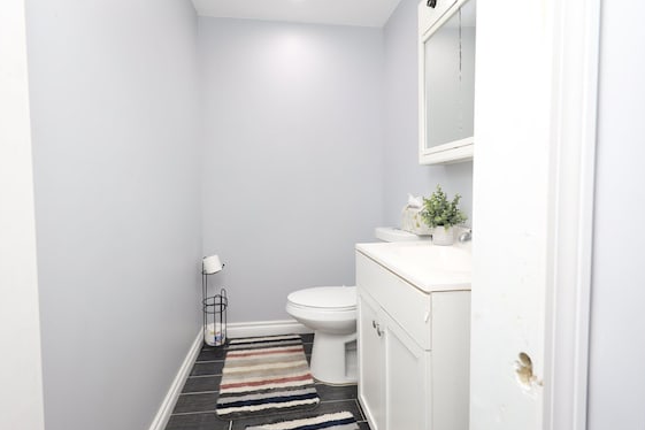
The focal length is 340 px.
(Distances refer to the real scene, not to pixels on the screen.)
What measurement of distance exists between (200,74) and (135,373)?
196cm

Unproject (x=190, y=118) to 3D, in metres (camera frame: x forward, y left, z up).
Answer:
(2.12, 0.84, 0.61)

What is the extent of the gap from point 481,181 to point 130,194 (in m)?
1.17

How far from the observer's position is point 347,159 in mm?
2629

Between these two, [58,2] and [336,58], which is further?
[336,58]

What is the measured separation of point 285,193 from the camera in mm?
2556

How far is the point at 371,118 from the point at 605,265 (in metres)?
2.30

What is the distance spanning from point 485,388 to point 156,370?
1.41 meters

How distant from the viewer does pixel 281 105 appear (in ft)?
8.21

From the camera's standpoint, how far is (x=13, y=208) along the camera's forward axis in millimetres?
686

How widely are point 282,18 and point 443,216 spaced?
185cm

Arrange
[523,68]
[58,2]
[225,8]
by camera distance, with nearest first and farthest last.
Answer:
1. [523,68]
2. [58,2]
3. [225,8]

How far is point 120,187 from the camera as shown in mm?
1158

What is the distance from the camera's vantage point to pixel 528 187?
1.84 ft

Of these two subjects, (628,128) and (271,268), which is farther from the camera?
(271,268)

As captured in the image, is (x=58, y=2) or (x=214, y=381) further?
(x=214, y=381)

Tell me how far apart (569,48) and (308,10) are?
225 centimetres

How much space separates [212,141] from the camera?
244 cm

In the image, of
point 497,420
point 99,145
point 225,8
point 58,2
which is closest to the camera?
point 497,420

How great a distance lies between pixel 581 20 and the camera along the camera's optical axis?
466mm

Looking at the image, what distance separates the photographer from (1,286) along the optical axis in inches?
27.1

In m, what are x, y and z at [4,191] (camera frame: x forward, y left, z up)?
(0.68, 0.66, 0.05)

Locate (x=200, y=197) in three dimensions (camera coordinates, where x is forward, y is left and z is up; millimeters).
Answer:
(2425, 882, 131)
